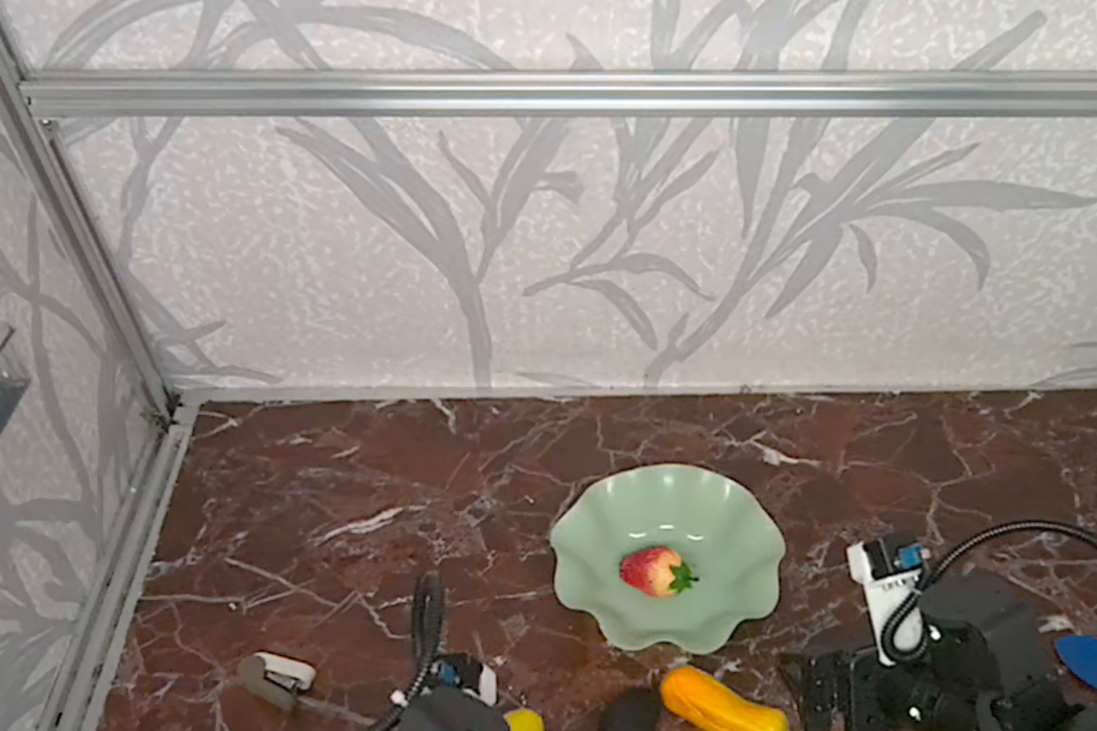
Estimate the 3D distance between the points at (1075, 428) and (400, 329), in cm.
79.7
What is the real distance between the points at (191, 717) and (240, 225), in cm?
50.6
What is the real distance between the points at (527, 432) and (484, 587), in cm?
22.0
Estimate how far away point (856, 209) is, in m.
1.09
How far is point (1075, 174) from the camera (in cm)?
106.5
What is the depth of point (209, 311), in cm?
118.3
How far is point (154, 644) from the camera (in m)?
1.03
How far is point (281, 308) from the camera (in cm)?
118.0
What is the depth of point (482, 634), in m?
1.03
